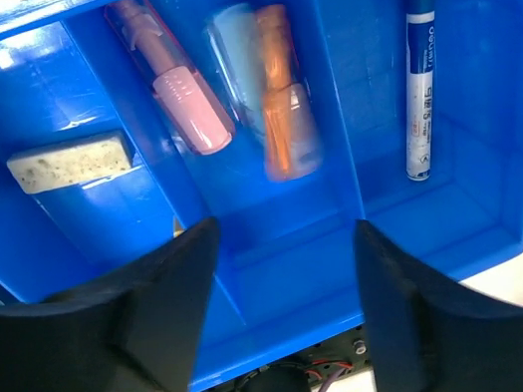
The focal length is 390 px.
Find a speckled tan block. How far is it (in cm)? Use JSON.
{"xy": [70, 162], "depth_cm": 19.4}
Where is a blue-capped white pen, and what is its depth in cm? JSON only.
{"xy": [419, 62], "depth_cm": 21.6}
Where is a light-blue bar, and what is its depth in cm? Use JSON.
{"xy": [233, 57], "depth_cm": 19.3}
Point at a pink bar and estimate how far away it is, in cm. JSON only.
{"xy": [183, 101], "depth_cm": 18.8}
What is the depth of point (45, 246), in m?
0.206
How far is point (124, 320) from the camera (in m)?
0.071
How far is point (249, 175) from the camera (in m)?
0.241
